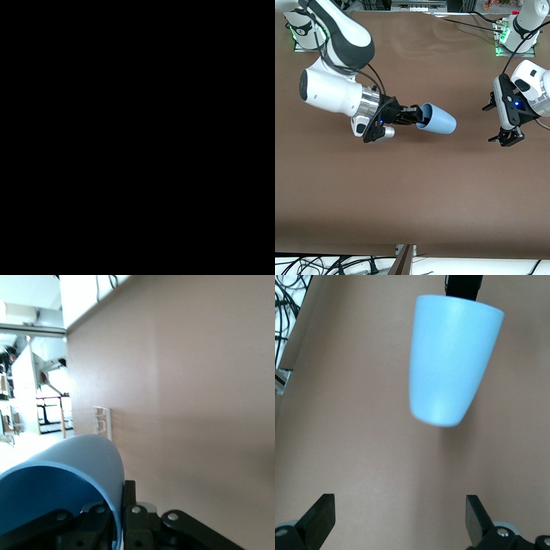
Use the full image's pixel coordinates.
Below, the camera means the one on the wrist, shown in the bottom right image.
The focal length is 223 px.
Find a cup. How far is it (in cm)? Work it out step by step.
Location: (451, 361)
Opposite edges: (436, 425), (462, 298)
Size in pixels = √((462 − 436)² + (425 − 298)²) = 130 px
Actual size ≈ 14.5 cm
Depth = focal length × actual size / size in pixels = 223 × 14.5 / 130 = 24.9 cm
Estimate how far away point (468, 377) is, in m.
0.258
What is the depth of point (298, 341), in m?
0.626
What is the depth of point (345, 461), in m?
0.527
